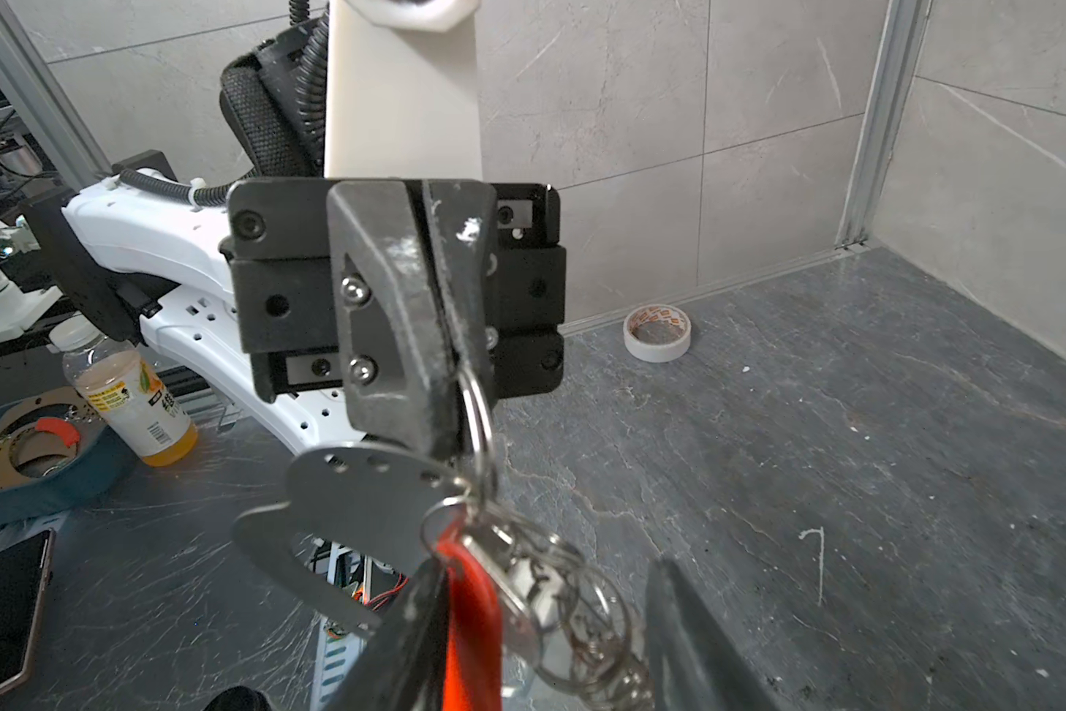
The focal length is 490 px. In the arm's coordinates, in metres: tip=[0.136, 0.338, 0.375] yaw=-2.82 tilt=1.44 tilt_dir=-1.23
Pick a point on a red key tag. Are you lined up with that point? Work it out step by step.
Red key tag: pixel (474, 626)
Where the gripper would land if it went straight down: (542, 579)
Gap right in the picture ≈ -0.012 m
Gap up in the picture ≈ -0.008 m
Picture right, in the arm's axes = (cos(yaw), sin(yaw)) = (cos(-2.82), sin(-2.82)) = (-0.949, -0.316)
Picture up, in the arm's axes = (-sin(yaw), cos(yaw)) = (0.316, -0.949)
Move = gap right * picture right + gap up * picture up = -0.012 * (-0.949, -0.316) + (-0.008) * (0.316, -0.949) = (0.009, 0.011) m
Target = tip + move = (0.136, 0.338) + (0.009, 0.011) = (0.145, 0.349) m
Distance to move = sqrt(0.009^2 + 0.011^2) = 0.014 m
Lined up (within 0.02 m)? 0.014 < 0.02, so yes
